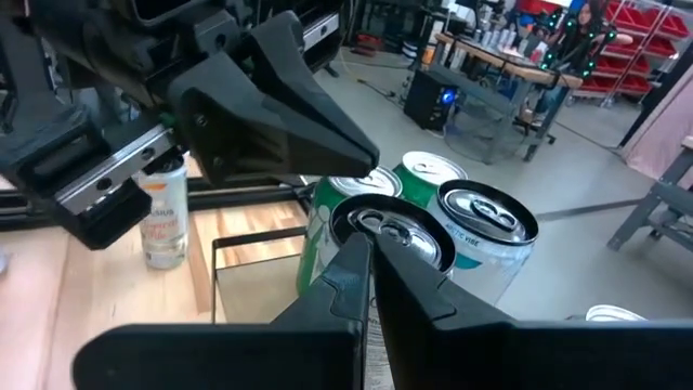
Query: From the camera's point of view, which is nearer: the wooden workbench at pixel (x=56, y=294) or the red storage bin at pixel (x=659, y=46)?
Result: The wooden workbench is closest.
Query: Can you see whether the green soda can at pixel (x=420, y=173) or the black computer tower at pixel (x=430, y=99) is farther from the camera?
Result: That would be the black computer tower.
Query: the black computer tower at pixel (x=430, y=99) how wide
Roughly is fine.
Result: My estimate is 432 mm.
